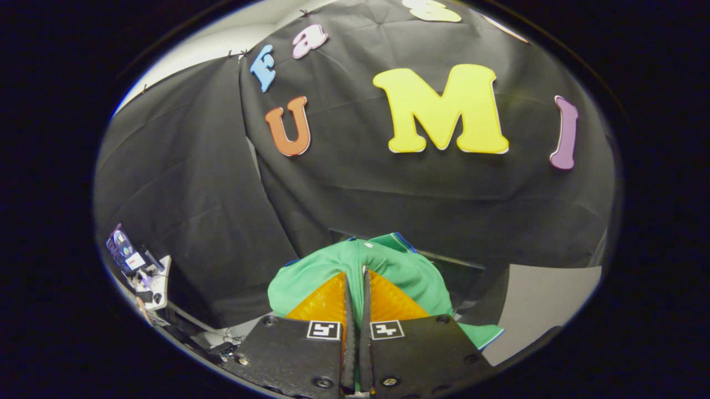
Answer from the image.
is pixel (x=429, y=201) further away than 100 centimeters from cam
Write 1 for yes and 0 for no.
0
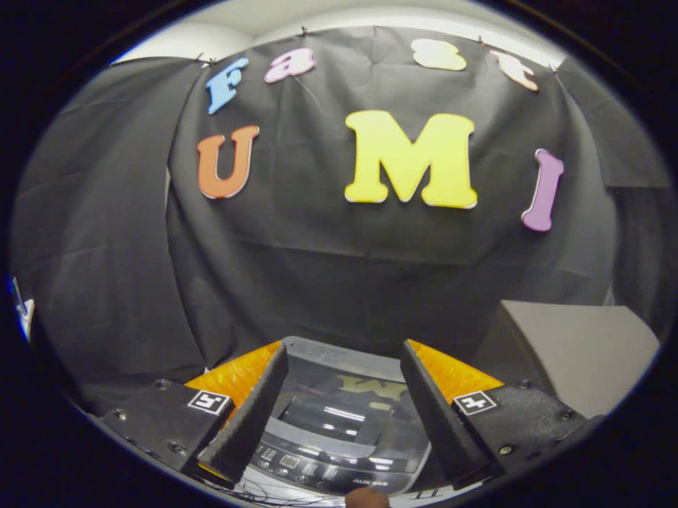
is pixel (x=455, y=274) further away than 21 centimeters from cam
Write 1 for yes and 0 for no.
1
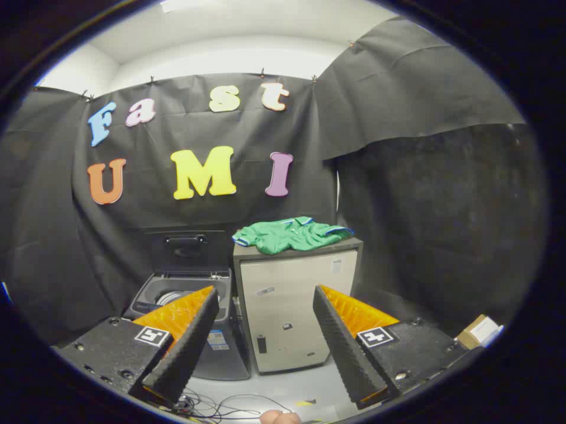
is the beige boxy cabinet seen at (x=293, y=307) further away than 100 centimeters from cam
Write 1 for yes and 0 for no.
0
